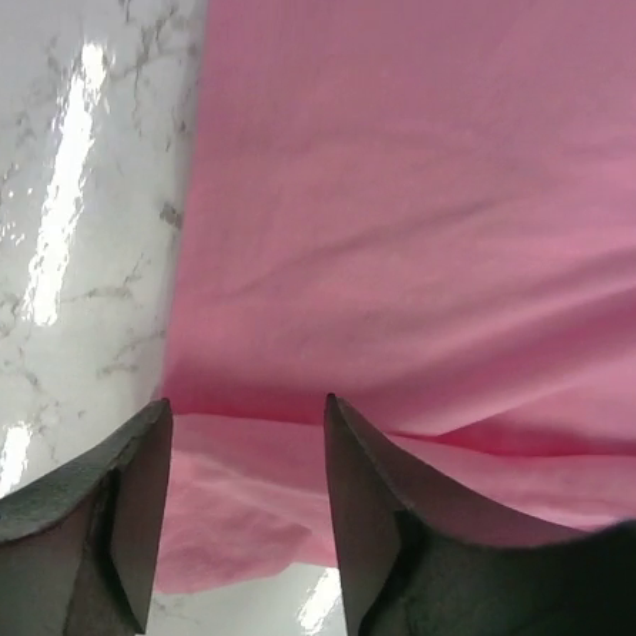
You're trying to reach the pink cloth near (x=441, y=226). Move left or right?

right

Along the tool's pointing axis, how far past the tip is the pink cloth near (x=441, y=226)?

0.085 metres

